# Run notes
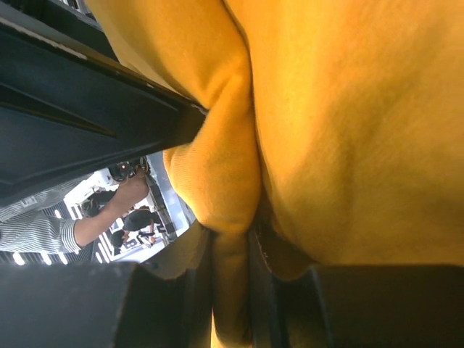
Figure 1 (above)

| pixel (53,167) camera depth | 10.5 centimeters |
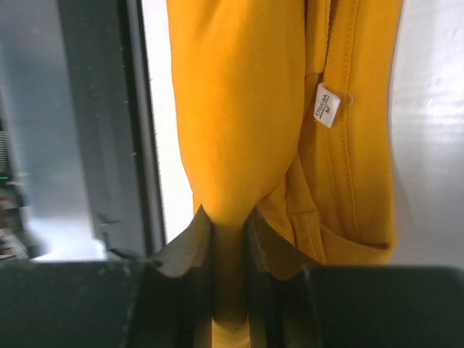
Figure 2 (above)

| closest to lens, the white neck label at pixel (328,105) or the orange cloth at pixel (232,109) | the orange cloth |
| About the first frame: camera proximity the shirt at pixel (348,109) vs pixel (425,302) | pixel (425,302) |
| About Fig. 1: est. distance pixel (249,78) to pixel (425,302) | 8.1 centimeters |
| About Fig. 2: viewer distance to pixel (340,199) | 13.1 centimeters |
